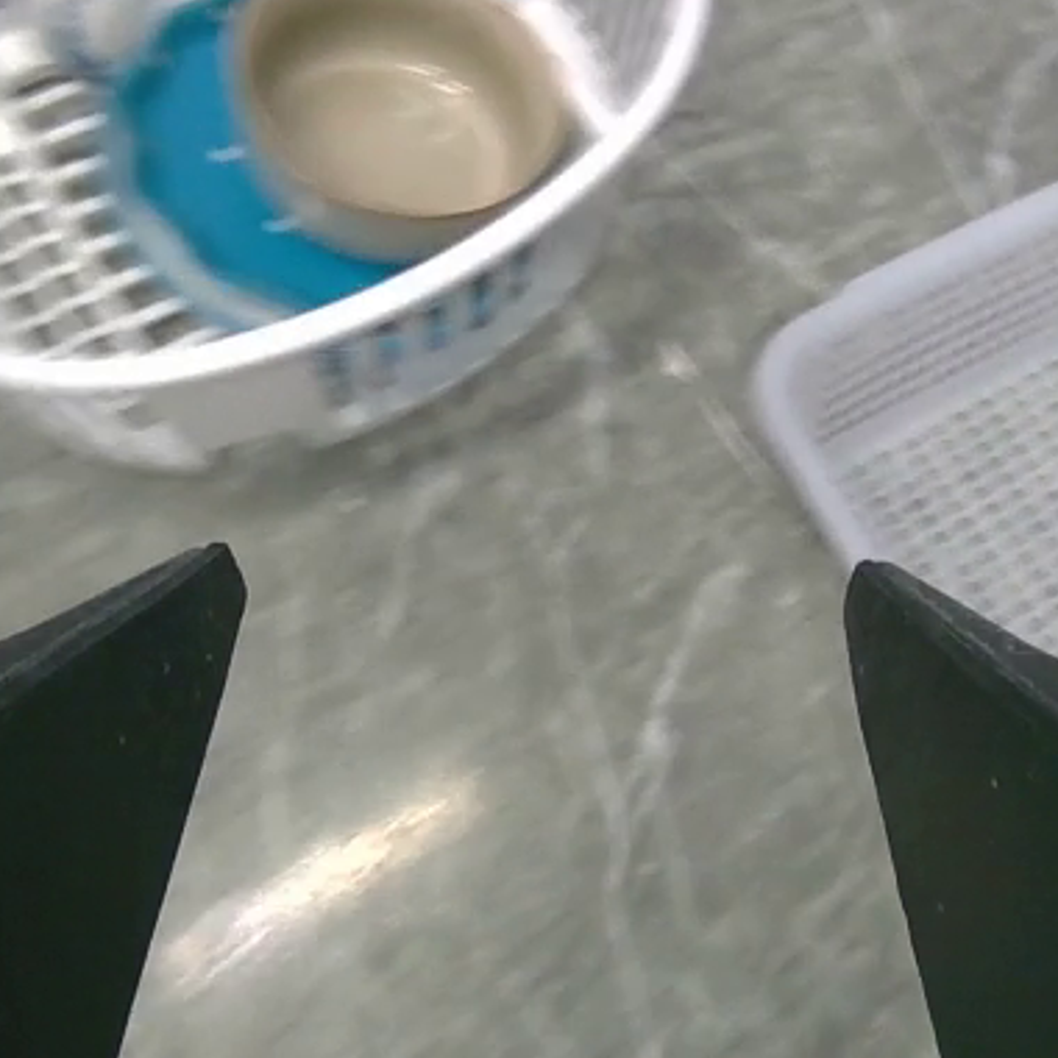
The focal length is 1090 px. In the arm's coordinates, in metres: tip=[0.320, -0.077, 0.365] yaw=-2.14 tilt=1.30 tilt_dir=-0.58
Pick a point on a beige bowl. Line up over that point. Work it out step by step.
Beige bowl: at (402, 107)
Spot straight below the gripper: (537, 824)
Error right in the picture ≈ -0.076 m
Error up in the picture ≈ 0.318 m
Picture right, in the arm's axes = (cos(yaw), sin(yaw)) = (cos(-2.14), sin(-2.14)) = (-0.539, -0.842)
Picture up, in the arm's axes = (-sin(yaw), cos(yaw)) = (0.842, -0.539)
Move = error right × picture right + error up × picture up = -0.076 × (-0.539, -0.842) + 0.318 × (0.842, -0.539) = (0.309, -0.107) m
Goal = tip + move = (0.320, -0.077) + (0.309, -0.107) = (0.629, -0.184) m
Distance to move = √(0.309² + (-0.107)²) = 0.327 m
Lined up to begin with (within 0.02 m)? 0.327 ≥ 0.02, so no
